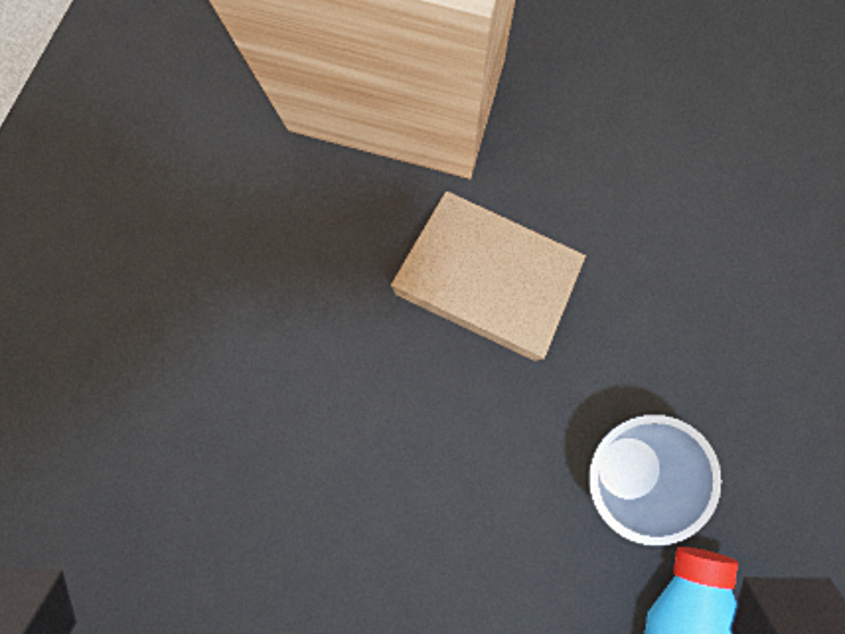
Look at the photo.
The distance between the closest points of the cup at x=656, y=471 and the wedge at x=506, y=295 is 2.0 inches.
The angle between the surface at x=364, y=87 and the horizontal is 90 degrees.
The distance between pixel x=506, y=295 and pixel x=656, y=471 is 5.2 inches.
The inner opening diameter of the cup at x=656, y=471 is 2.2 inches.
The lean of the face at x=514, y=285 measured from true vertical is 60 degrees.
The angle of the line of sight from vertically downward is 6 degrees.
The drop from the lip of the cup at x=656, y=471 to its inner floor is 2.0 inches.
